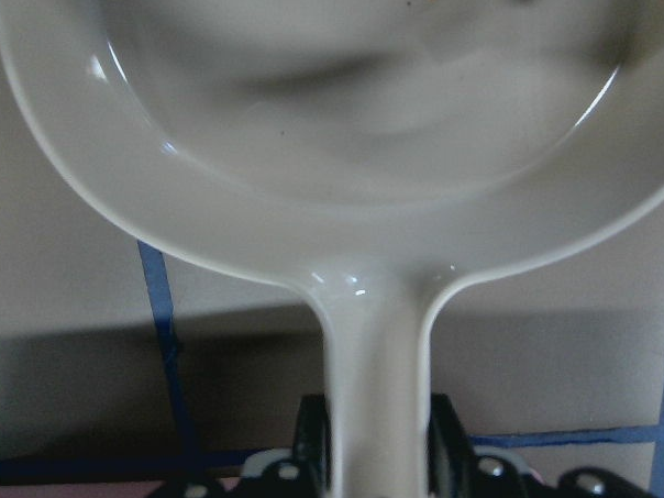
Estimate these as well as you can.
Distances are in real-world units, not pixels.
The estimated distance from the spot at pixel (407, 347) to the spot at pixel (189, 493) is 67 mm.
The range from the camera to the spot at pixel (407, 347) is 143 mm.
Of the two, the spot at pixel (189, 493) and the spot at pixel (24, 108), the farther is the spot at pixel (24, 108).
In camera coordinates, the spot at pixel (211, 332) has a depth of 239 mm.
The spot at pixel (644, 228) appears at a camera distance of 215 mm.
The distance between the lens and the spot at pixel (28, 39) is 149 mm.
The depth of the spot at pixel (600, 180) is 161 mm.
The spot at pixel (600, 180) lies at a distance from the spot at pixel (24, 108) of about 173 mm.
